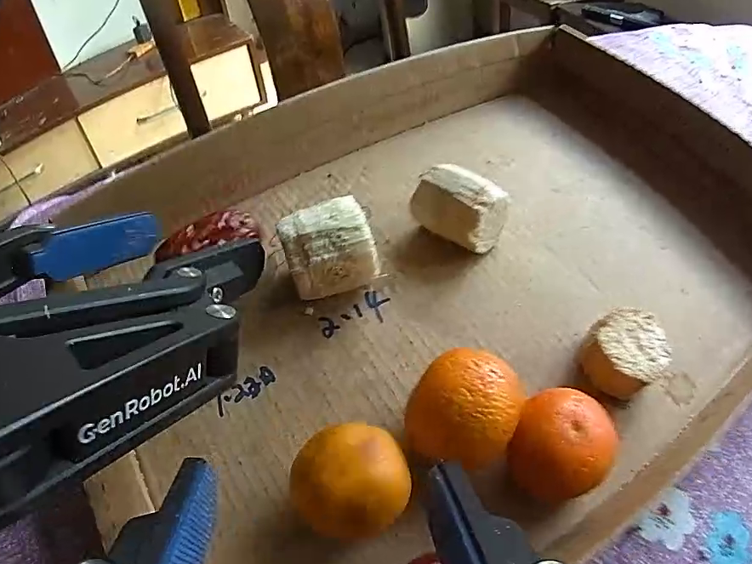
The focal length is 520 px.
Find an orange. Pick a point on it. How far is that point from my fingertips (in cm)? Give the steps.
Where the fingertips would meet: at (322, 480), depth ≈ 12.9 cm
Orange: at (464, 402), depth ≈ 13.3 cm
Ahead = object depth − fingertip depth = 13.3 − 12.9 = 0.4 cm
Right of the fingertips ≈ 3.8 cm
Down from the fingertips ≈ -1.9 cm
Distance = √(ahead² + right² + down²) = √(0.4² + 3.8² + (-1.9)²) = 4.3 cm
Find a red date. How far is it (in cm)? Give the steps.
Pixel: (224, 225)
Opposite edges: (161, 242), (256, 221)
Span in pixels = √((256 − 161)² + (242 − 221)²) = 97 px
Physical span ≈ 3.7 cm
Distance from the camera = focal length × physical span ÷ span in pixels = 520 × 3.7 ÷ 97 = 19.8 cm
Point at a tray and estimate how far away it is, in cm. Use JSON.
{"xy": [635, 199], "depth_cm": 20.6}
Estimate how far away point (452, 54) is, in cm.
23.5
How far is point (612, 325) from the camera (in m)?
0.15
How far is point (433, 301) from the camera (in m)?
0.19
